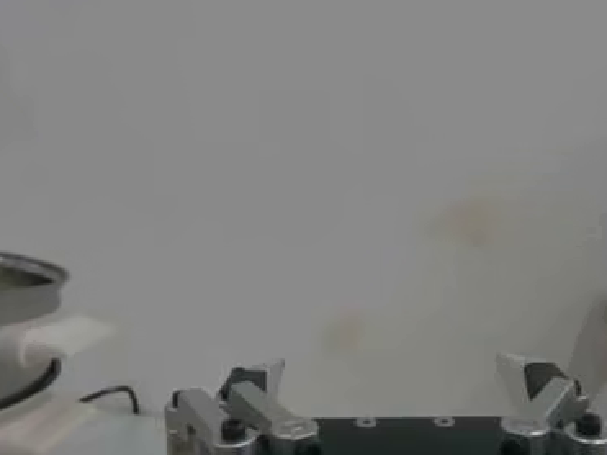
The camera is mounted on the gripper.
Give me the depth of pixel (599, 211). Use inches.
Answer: Somewhere near 28.3 in.
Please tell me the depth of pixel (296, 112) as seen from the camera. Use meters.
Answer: Pixel (296, 112) sits about 0.751 m away.
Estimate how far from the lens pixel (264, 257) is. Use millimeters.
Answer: Roughly 751 mm.
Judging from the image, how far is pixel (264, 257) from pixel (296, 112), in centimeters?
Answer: approx 20.4 cm
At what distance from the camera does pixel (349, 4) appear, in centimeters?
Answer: Its depth is about 75.1 cm.
